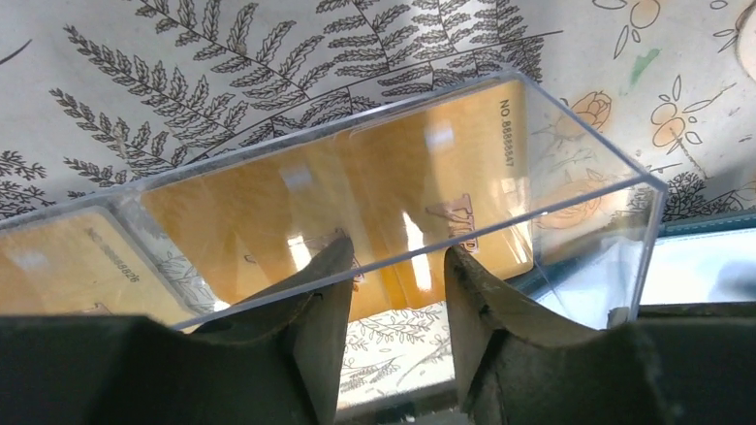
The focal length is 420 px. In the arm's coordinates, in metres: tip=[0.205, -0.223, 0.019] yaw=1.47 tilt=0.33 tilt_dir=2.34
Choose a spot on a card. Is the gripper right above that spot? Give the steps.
Card: at (71, 267)
Spot straight below the gripper: (395, 243)
Gap right in the picture ~ -0.107 m
Gap up in the picture ~ 0.004 m
Picture right, in the arm's axes = (cos(yaw), sin(yaw)) = (cos(1.47), sin(1.47)) = (0.101, 0.995)
Picture up, in the arm's axes = (-sin(yaw), cos(yaw)) = (-0.995, 0.101)
Move = gap right * picture right + gap up * picture up = -0.107 * (0.101, 0.995) + 0.004 * (-0.995, 0.101) = (-0.015, -0.106) m
New position = tip + move = (0.205, -0.223) + (-0.015, -0.106) = (0.190, -0.329) m
Distance to move = sqrt((-0.015)**2 + (-0.106)**2) = 0.107 m
Lined up (within 0.02 m)? 0.107 >= 0.02, so no
